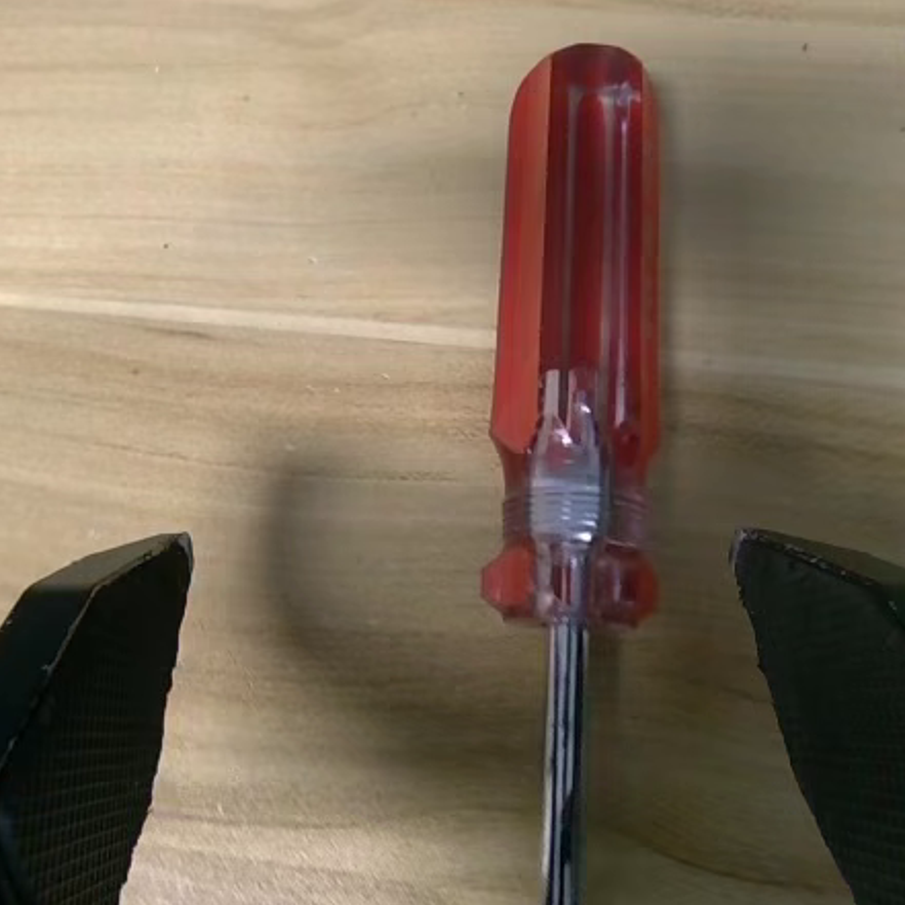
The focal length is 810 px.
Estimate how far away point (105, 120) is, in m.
0.16
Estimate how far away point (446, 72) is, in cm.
15.1
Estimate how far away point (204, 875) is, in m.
0.11
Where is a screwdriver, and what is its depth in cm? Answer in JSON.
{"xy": [575, 409], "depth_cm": 11.1}
